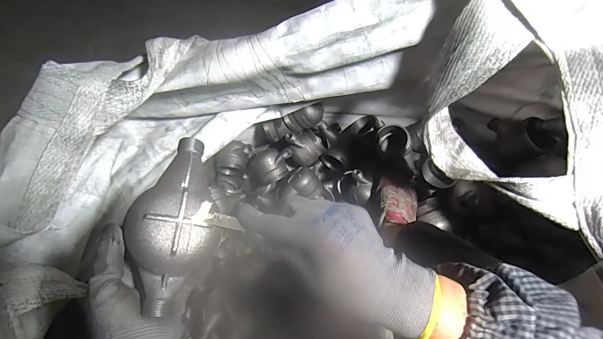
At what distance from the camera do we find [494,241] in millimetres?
677

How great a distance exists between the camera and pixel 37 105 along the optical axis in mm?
474

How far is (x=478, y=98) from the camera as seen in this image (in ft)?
2.261

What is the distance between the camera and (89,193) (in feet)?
1.931

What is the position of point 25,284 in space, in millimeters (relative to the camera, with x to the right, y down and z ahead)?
(-384, 160, 456)

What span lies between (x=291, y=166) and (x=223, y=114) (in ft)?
0.846

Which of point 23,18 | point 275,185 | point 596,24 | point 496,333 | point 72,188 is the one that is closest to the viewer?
point 496,333

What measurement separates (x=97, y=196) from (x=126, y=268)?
1.201 ft

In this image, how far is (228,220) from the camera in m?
0.293

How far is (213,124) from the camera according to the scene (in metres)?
0.656

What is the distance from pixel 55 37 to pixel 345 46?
140.5 centimetres

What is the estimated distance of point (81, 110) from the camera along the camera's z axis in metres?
0.470

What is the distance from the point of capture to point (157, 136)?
0.683 metres

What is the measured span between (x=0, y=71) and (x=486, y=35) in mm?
1731

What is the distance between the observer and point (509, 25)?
1.376ft

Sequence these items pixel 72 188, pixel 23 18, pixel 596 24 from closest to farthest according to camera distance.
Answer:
pixel 596 24 → pixel 72 188 → pixel 23 18

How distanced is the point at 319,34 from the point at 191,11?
4.261 ft

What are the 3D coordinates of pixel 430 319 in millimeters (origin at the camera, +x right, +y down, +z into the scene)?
(94, 110, 241)

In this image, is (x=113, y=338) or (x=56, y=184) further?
(x=56, y=184)

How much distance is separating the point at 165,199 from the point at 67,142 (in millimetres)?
310

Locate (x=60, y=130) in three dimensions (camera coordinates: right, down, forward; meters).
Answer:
(-0.346, -0.056, 0.471)

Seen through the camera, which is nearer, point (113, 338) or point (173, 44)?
point (113, 338)
